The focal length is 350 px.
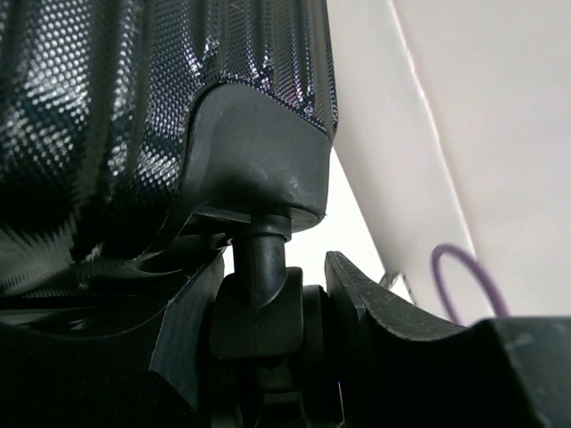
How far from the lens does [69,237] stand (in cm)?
7.9

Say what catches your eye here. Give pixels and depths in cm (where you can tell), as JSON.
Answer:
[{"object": "caster wheel", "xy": [259, 312]}, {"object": "textured shell", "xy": [134, 107], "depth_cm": 7.7}]

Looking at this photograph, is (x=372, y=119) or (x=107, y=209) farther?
(x=372, y=119)

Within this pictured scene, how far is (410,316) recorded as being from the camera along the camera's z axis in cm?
8.1

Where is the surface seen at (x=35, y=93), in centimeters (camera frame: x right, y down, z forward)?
(-4.9, -2.6, 6.9)

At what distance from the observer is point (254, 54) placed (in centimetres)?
10.1

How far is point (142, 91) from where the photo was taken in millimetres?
79

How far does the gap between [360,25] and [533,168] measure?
0.311 meters

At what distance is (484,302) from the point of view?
56.0 cm

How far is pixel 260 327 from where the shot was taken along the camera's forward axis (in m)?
0.099

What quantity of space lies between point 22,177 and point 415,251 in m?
0.594

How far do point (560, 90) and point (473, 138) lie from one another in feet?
0.348

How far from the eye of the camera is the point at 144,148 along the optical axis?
7.9 centimetres

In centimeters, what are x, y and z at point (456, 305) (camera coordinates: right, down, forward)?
(29.5, 14.1, 59.1)

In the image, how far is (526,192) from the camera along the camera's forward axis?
468 mm

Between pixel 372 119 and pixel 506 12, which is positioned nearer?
pixel 506 12

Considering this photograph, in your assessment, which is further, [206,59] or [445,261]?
[445,261]
